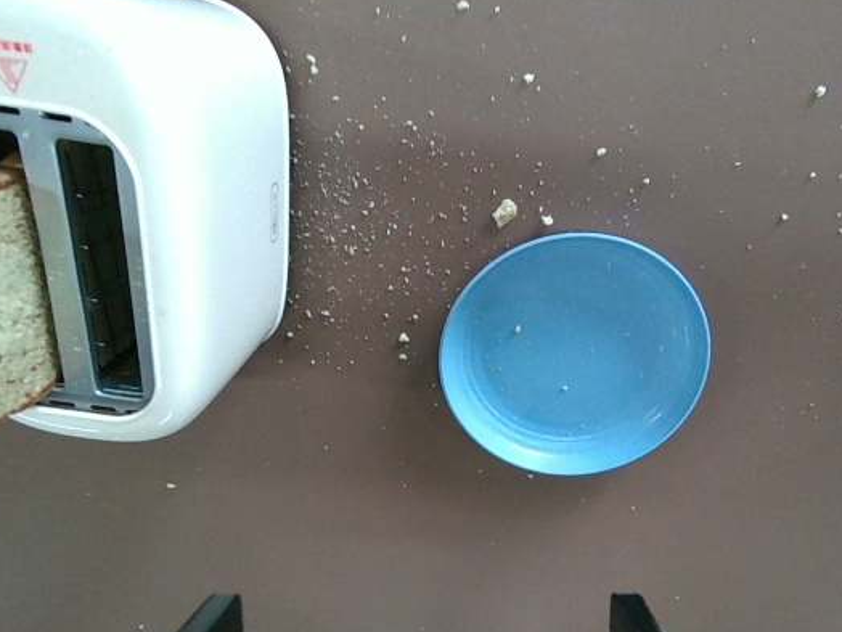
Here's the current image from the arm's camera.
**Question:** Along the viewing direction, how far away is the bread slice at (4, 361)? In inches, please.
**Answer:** 11.4in

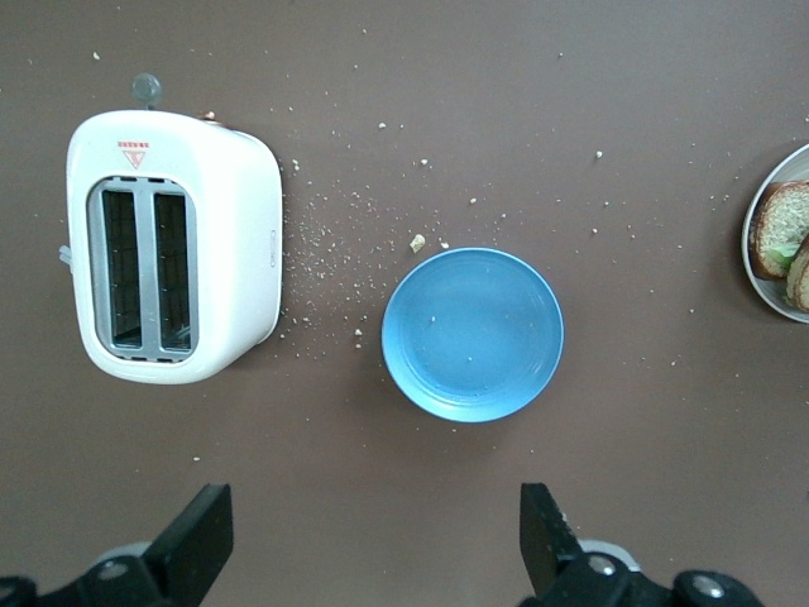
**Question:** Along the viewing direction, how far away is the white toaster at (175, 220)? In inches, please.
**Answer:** 16.1in

